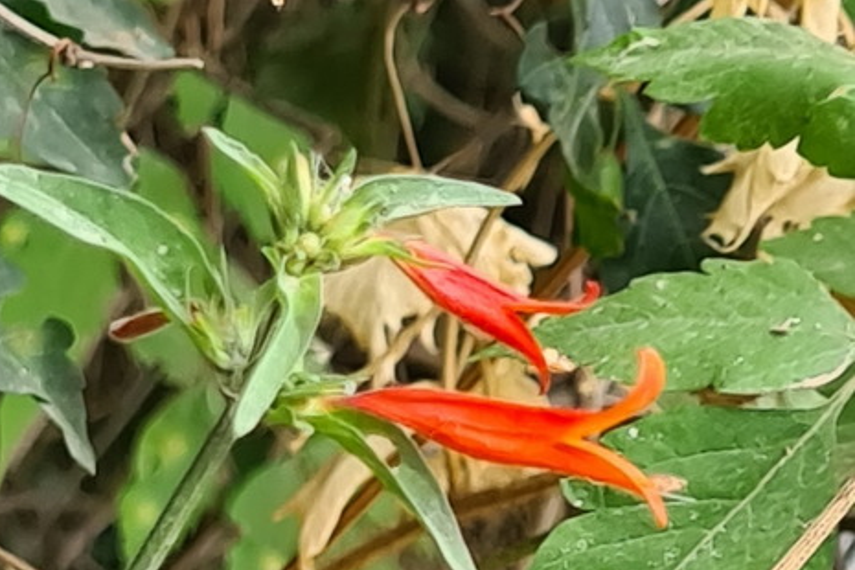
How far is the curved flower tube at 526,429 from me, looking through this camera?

Approx. 18.8 cm

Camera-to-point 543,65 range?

Approx. 28.8 cm

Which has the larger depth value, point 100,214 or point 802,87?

Point 802,87

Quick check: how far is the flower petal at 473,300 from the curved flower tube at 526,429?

Approx. 1.6 cm

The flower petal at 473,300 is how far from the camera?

Approx. 19.8 cm

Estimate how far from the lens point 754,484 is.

Approx. 21.8 cm

